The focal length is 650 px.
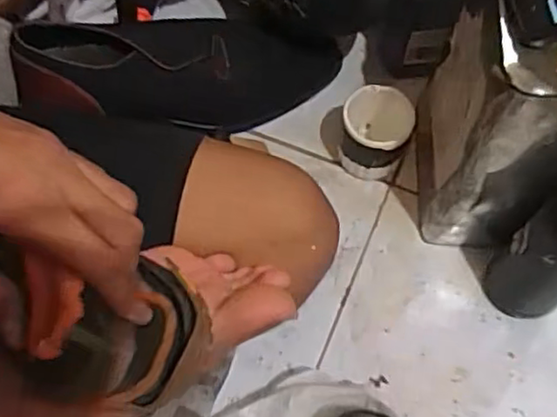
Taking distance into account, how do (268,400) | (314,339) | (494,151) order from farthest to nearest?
(314,339)
(268,400)
(494,151)

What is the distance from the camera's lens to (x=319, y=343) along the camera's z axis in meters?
0.552

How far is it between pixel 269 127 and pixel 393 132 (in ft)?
0.400

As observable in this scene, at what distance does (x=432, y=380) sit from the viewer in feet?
1.770

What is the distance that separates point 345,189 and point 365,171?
0.026 metres

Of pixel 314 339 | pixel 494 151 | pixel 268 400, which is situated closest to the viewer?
pixel 494 151

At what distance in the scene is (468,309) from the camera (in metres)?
0.569

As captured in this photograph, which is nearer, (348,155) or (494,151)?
(494,151)

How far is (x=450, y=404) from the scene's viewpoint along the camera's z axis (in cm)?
53.0

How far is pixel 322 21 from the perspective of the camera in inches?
24.24

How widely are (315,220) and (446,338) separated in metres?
0.182

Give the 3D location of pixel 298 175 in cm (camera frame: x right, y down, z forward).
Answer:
(1.5, -2.3, 48.4)

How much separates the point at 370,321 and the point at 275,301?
191 mm

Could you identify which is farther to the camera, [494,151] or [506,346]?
[506,346]

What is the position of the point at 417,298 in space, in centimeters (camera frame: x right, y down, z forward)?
(12.5, 8.1, 57.2)

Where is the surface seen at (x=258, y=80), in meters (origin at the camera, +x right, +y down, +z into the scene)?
(-0.019, -0.124, 0.651)

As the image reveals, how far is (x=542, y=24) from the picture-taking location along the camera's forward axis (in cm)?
40.2

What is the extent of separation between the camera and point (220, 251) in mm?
448

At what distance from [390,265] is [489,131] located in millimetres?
186

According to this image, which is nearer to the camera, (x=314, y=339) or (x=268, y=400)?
(x=268, y=400)

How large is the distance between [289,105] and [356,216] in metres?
0.133

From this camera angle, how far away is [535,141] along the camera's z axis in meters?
0.434

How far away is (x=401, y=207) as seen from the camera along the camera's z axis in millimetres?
619
